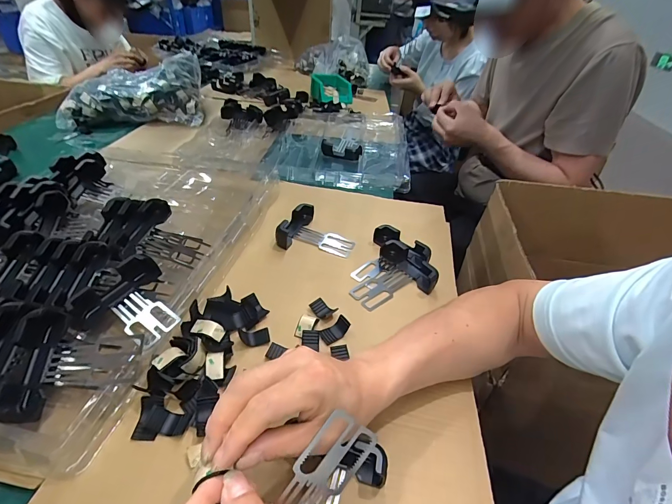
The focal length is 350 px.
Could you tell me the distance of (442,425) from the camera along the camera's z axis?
0.359 m

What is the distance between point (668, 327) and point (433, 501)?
230mm

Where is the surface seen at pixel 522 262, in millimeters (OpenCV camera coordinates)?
(297, 17, 560)

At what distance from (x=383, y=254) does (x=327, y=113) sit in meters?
0.614

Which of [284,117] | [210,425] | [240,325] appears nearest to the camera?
[210,425]

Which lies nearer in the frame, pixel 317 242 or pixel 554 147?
pixel 317 242

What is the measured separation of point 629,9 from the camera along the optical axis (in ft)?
2.085

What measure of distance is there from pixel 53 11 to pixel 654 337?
1.684m

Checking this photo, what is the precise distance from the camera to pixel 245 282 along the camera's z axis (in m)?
0.478

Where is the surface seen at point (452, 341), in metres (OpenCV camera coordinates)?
(0.117, 0.090, 0.350)

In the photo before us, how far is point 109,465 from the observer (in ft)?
0.995

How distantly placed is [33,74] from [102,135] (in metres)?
0.601

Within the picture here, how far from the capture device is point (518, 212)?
804mm

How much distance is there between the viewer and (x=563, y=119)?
0.720 m

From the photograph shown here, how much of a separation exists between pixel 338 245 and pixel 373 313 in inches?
5.81

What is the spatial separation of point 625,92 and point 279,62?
1.331m

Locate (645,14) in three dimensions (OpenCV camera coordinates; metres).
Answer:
(0.551, -0.422, 0.625)

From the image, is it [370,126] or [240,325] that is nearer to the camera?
[240,325]

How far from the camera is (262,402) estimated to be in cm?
23.6

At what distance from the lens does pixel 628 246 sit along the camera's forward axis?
31.91 inches

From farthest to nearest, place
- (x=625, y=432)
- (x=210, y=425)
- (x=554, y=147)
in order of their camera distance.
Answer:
(x=554, y=147) > (x=625, y=432) > (x=210, y=425)

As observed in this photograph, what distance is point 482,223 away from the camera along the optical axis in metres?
0.789
